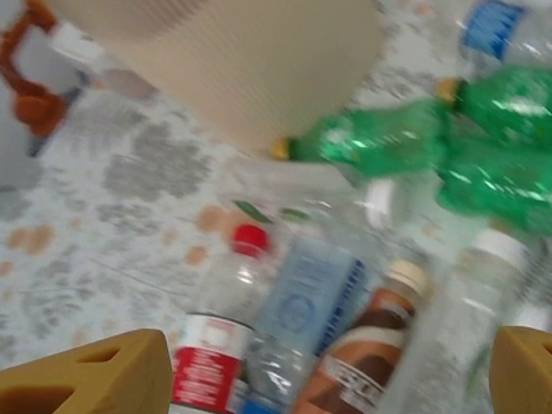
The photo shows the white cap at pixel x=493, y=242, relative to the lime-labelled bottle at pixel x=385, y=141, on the right.
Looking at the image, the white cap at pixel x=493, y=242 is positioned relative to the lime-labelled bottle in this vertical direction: down.
